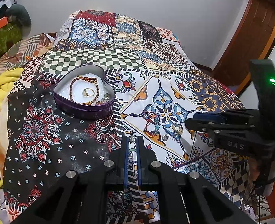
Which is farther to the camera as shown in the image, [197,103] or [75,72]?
[197,103]

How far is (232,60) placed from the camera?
1.41 metres

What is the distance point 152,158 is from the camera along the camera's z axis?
0.09 metres

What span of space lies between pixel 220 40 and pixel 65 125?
2.40 metres

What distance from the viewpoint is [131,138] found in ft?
0.60

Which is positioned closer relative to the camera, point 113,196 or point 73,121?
point 113,196

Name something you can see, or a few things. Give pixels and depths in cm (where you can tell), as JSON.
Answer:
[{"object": "small silver crown-shaped charm", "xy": [132, 139], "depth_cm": 18.3}, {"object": "patchwork bedspread", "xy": [173, 59]}]

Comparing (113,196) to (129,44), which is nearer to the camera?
(113,196)

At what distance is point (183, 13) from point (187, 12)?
72 mm

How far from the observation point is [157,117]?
0.23 m

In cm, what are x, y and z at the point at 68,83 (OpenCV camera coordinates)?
(-11.2, -4.5, 17.7)

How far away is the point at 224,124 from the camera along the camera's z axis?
0.12 metres

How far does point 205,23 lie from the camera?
4.119 feet

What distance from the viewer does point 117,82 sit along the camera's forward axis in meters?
0.24

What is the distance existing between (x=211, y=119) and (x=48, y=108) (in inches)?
10.67

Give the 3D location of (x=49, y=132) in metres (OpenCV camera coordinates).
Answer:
(-0.126, 0.031, 0.145)

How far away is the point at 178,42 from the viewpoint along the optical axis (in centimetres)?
72.9

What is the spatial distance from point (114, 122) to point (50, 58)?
0.22 metres
